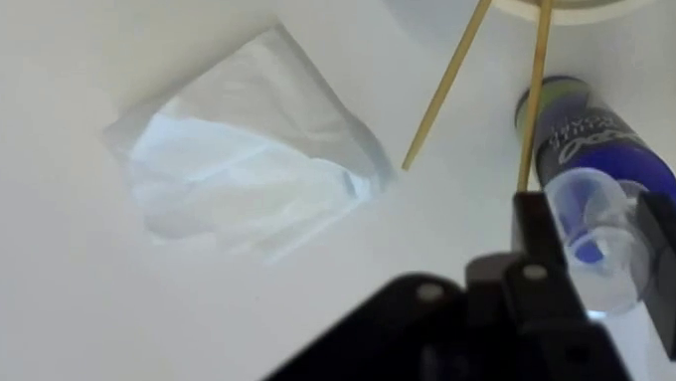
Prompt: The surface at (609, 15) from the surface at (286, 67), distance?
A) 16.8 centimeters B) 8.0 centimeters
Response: A

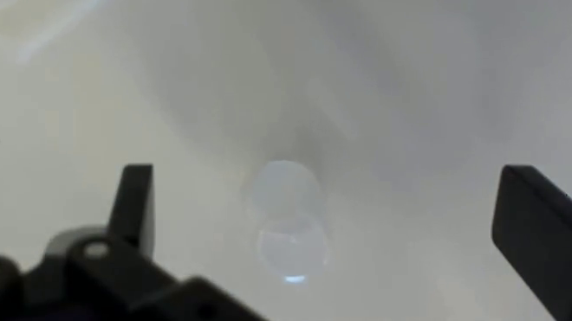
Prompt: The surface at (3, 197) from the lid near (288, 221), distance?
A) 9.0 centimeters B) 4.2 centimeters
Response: A

